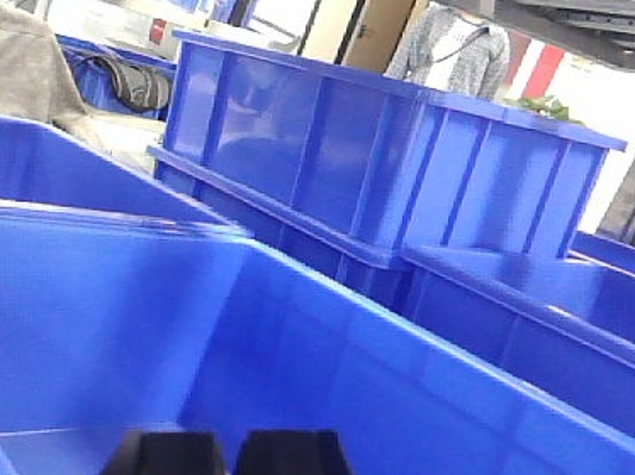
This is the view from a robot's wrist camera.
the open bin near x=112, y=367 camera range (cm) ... 63
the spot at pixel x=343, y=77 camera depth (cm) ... 85
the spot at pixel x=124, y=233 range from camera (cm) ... 59
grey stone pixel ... not in this picture
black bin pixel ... black bin not visible
